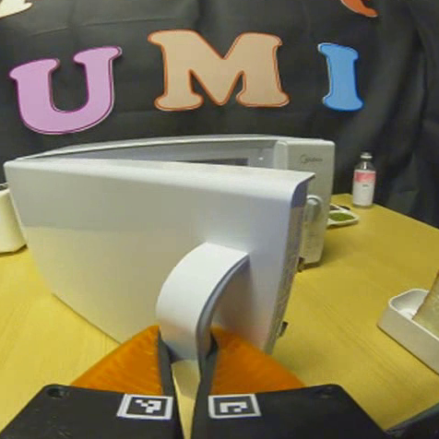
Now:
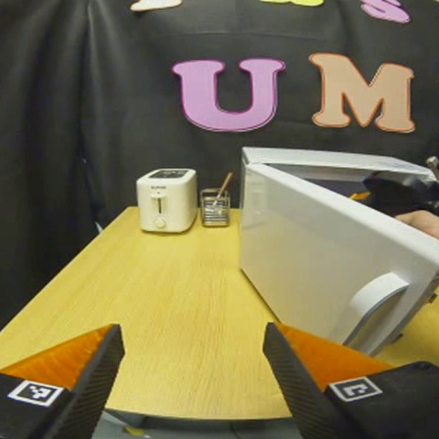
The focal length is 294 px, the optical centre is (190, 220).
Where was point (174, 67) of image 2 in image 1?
[11, 72]
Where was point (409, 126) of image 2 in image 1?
[280, 99]
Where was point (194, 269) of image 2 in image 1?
[3, 294]
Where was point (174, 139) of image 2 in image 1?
[18, 149]
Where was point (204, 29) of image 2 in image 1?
[45, 28]
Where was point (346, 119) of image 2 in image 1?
[197, 99]
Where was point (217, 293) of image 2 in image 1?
[12, 322]
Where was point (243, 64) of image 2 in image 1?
[77, 56]
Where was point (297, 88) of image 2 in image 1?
[138, 74]
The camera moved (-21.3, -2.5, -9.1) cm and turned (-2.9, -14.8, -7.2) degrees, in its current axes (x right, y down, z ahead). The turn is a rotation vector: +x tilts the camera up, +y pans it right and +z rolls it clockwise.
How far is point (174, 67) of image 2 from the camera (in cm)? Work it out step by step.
Same point in image 1: (11, 72)
Lens distortion: too large to triangulate
Depth by eye ≈ 75.6 cm
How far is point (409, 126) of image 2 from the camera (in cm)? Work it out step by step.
Same point in image 1: (280, 99)
Lens distortion: too large to triangulate
Depth by eye ≈ 69.4 cm
